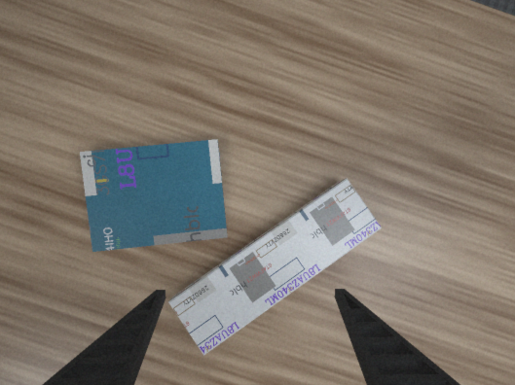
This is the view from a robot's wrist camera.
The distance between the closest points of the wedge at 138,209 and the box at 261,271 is 1.1 centimetres.
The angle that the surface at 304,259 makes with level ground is 0°.
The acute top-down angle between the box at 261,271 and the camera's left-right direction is 34°.
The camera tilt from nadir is 5°.
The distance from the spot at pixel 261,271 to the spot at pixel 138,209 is 8.3 centimetres.
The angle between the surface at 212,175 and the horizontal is 9°.
